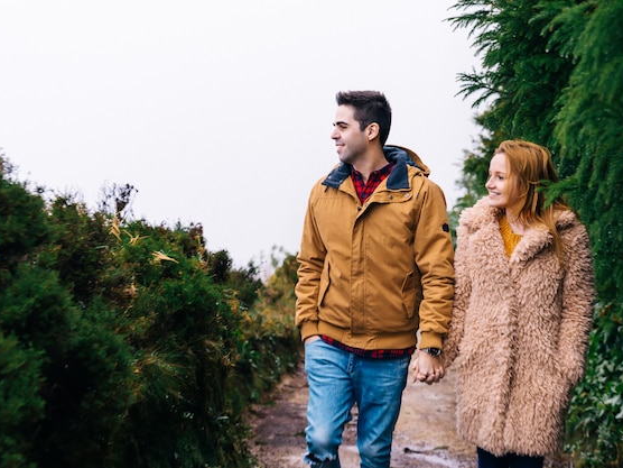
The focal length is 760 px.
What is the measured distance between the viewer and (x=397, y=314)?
3.84 m

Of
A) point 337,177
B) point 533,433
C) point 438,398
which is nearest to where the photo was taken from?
point 533,433

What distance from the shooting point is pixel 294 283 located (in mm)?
12818

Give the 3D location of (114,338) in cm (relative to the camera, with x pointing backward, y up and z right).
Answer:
(-283, -39, -73)

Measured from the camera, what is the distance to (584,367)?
346 centimetres

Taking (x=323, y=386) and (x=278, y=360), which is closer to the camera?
(x=323, y=386)

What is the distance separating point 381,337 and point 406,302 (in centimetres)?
22

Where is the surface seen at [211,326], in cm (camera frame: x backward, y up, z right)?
(-450, -55, -60)

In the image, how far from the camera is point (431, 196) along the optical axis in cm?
388

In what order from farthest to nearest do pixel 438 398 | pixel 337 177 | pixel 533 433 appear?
pixel 438 398
pixel 337 177
pixel 533 433

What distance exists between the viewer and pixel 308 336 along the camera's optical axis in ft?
13.2

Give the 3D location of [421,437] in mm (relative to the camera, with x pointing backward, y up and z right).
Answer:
(-6675, -1793, 976)

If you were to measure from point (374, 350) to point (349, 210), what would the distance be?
2.41 ft

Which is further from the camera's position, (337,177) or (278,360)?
(278,360)

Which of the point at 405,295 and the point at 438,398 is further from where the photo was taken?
the point at 438,398

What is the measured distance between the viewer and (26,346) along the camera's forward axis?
8.32 ft

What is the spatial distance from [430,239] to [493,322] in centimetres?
53

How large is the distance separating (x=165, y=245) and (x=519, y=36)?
8.02 ft

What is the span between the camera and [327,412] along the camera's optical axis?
381cm

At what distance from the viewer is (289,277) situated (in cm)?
1289

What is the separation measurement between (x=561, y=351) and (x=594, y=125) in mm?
1221

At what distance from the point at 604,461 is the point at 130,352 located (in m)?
3.64

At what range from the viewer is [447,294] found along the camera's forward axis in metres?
3.68
